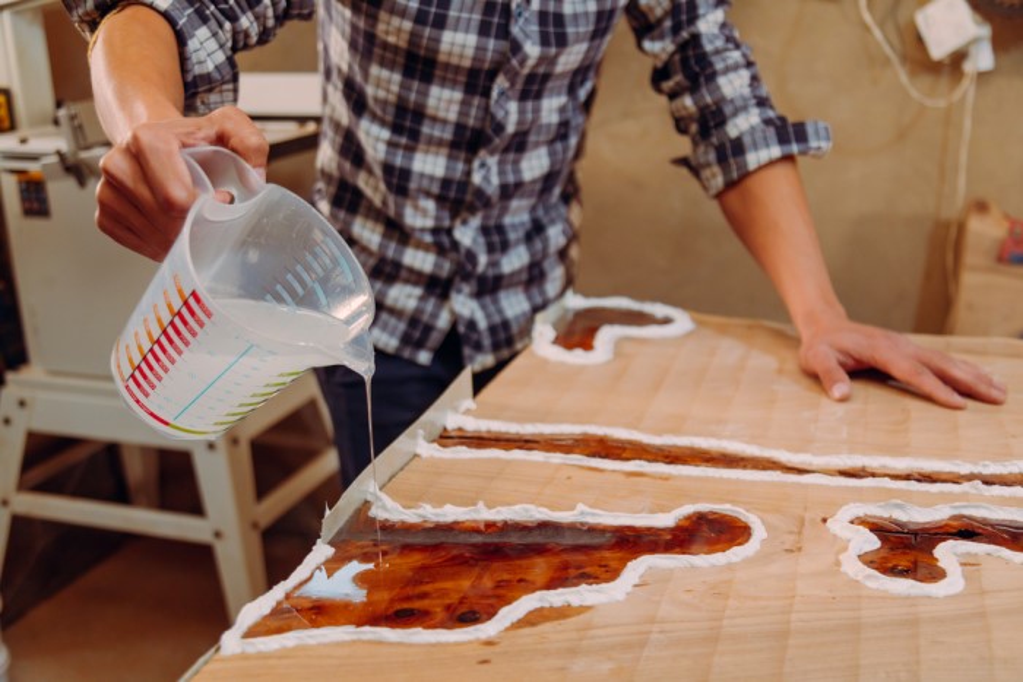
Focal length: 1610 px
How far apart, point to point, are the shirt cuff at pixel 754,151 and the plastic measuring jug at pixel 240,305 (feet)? 1.9
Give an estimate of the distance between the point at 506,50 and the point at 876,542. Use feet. 1.7
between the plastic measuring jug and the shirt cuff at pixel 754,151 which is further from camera shirt cuff
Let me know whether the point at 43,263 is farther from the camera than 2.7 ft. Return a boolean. true
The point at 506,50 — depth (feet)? 4.2
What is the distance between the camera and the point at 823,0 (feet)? 6.1
